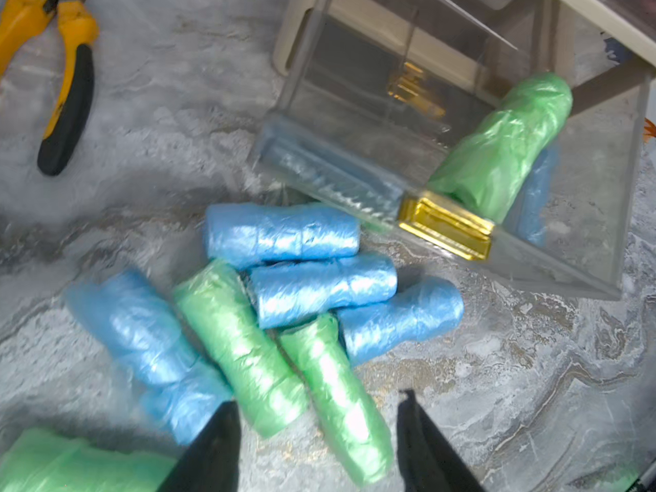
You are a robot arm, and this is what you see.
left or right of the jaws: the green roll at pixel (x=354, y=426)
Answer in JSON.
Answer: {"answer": "right"}
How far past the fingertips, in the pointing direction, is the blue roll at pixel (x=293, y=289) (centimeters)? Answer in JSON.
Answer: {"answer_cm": 11.6}
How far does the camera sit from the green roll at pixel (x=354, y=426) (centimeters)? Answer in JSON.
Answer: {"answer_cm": 21.9}
